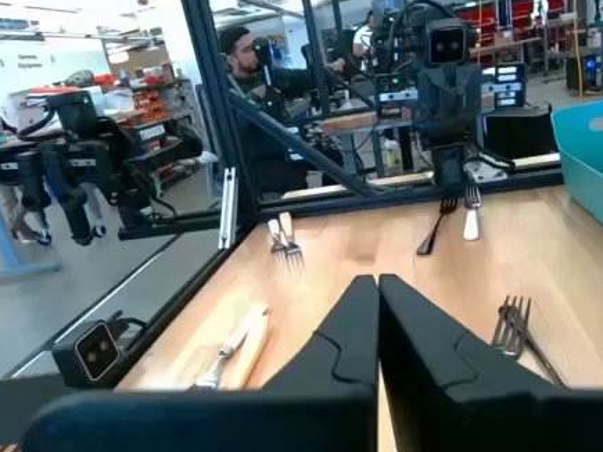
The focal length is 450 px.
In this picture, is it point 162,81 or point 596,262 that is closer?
point 596,262

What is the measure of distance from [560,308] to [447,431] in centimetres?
38.8

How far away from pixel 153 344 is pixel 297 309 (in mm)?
158

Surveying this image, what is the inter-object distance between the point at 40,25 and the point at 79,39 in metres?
0.35

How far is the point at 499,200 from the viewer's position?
0.67m

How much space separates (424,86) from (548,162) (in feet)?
1.00

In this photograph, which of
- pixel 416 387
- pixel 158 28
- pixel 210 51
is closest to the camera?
pixel 416 387

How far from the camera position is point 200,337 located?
483mm

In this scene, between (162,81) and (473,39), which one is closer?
(473,39)

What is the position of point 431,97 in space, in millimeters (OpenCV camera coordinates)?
(161, -158, 548)

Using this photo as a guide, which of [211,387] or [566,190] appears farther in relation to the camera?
[566,190]

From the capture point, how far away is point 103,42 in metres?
4.79

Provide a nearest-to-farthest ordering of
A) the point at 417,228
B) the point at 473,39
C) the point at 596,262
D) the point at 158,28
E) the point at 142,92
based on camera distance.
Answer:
the point at 596,262, the point at 473,39, the point at 417,228, the point at 142,92, the point at 158,28

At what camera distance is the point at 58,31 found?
181.23 inches

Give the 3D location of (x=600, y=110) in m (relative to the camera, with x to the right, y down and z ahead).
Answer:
(0.419, -0.162, 0.603)

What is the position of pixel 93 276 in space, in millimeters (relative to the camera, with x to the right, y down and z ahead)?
(-1367, 333, 3055)

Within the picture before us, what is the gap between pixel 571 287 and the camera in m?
0.41

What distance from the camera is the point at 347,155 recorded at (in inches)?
81.37

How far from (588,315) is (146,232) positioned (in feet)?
2.41

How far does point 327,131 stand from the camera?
199.2 cm

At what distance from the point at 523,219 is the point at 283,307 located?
0.34 metres

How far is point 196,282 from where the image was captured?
2.000 feet

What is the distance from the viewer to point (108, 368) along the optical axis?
433 millimetres
